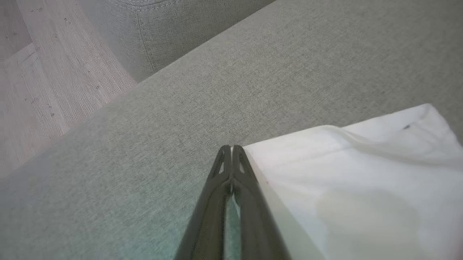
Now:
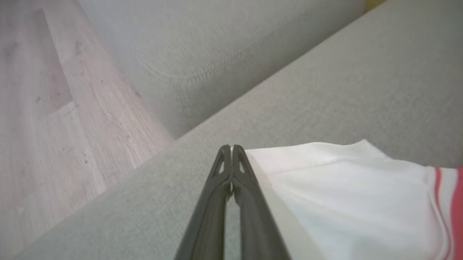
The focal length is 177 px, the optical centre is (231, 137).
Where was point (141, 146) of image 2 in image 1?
[114, 98]
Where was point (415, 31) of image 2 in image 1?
out of view
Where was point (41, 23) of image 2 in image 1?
out of view
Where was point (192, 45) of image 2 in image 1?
out of view
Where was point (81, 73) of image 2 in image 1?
[40, 9]
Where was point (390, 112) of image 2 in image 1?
[415, 63]
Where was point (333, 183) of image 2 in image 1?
[326, 155]
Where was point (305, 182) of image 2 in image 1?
[288, 151]
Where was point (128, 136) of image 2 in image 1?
[98, 87]
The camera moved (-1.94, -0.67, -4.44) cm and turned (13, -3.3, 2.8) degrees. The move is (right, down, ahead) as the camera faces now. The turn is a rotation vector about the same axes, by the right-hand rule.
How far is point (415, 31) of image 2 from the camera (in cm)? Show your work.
In image 1: out of view, so can't triangulate
Depth ≈ 20.7 cm
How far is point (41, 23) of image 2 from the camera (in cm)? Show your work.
In image 1: out of view, so can't triangulate
Depth ≈ 109.2 cm
